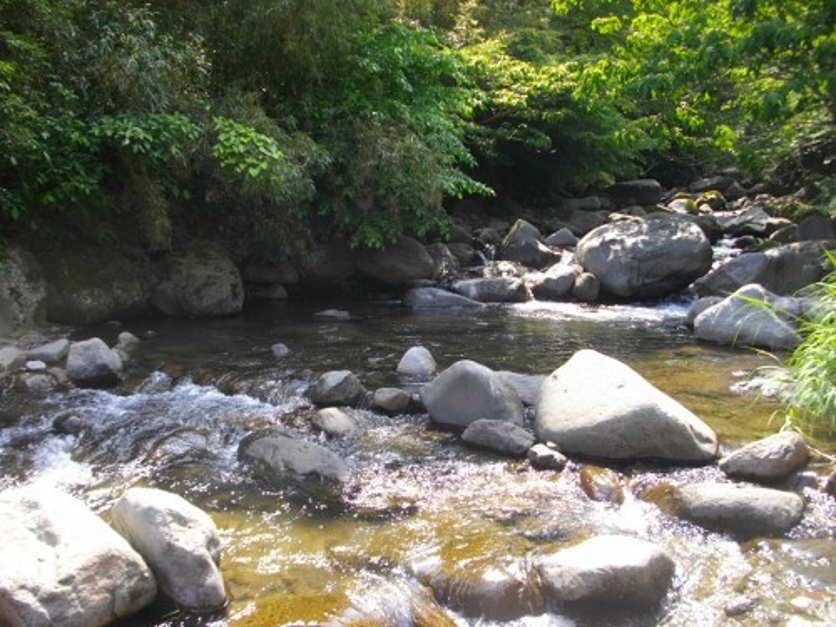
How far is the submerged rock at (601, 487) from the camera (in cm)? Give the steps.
Opposite edges: (580, 486), (622, 486)
True span ≈ 26.9 cm
Span in pixels = 622 − 580 = 42 px
Focal length ≈ 760 px
Distance from the camera = focal length × true span / span in pixels = 760 × 26.9 / 42 = 486.8 cm
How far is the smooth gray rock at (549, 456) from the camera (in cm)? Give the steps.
Opposite edges: (527, 451), (564, 467)
True span ≈ 27.7 cm
Span in pixels = √((564 − 527)² + (467 − 451)²) = 40 px
Distance from the camera = focal length × true span / span in pixels = 760 × 27.7 / 40 = 526.3 cm
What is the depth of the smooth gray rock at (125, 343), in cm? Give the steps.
Opposite edges: (117, 336), (137, 346)
True span ≈ 24.5 cm
Span in pixels = √((137 − 117)² + (346 − 336)²) = 22 px
Distance from the camera = focal length × true span / span in pixels = 760 × 24.5 / 22 = 846.4 cm
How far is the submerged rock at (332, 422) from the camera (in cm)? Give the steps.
Opposite edges: (317, 410), (355, 435)
True span ≈ 36.3 cm
Span in pixels = √((355 − 317)² + (435 − 410)²) = 45 px
Distance from the camera = focal length × true span / span in pixels = 760 × 36.3 / 45 = 613.1 cm
